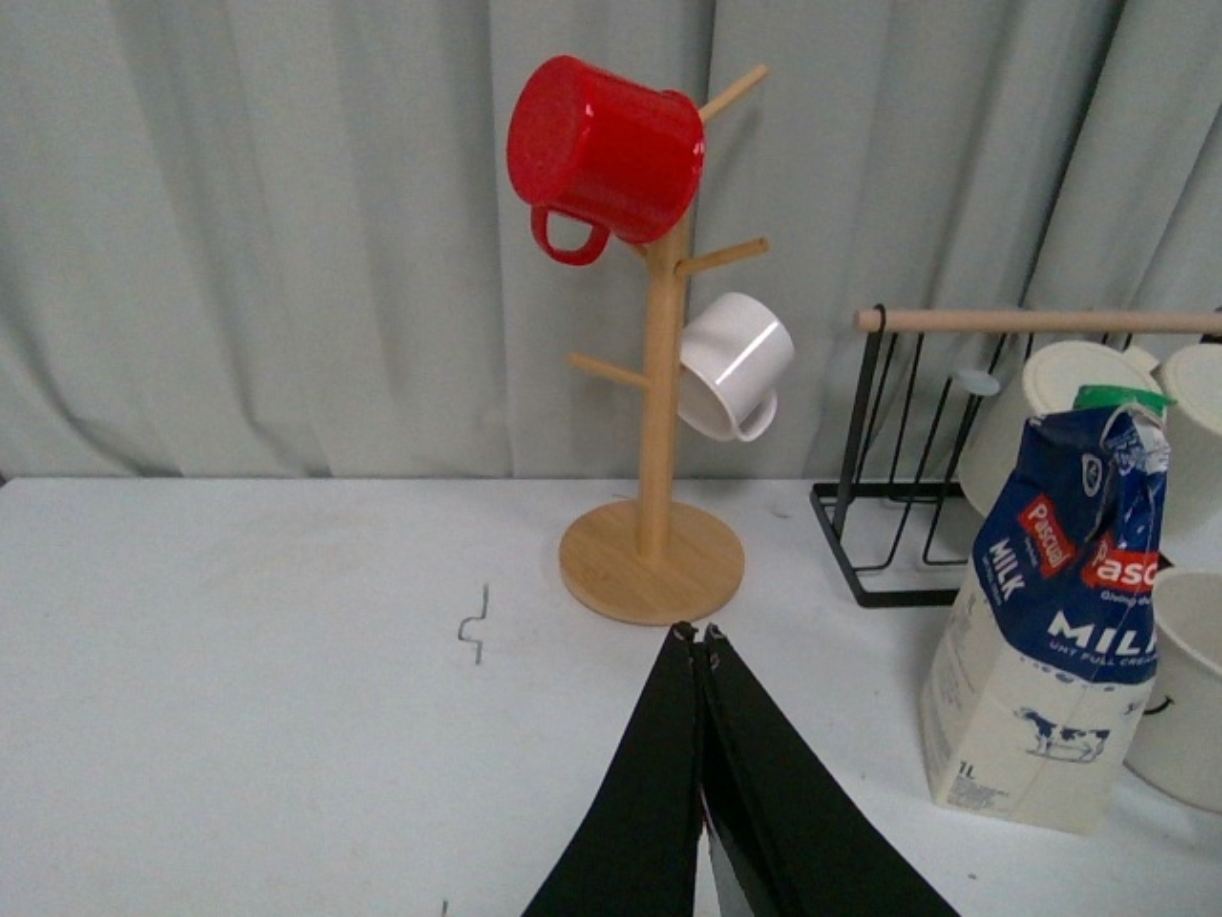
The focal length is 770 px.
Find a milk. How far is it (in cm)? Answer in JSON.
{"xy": [1049, 631], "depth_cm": 29.4}
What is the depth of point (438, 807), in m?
0.370
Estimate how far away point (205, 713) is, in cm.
41.4
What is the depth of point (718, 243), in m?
0.482
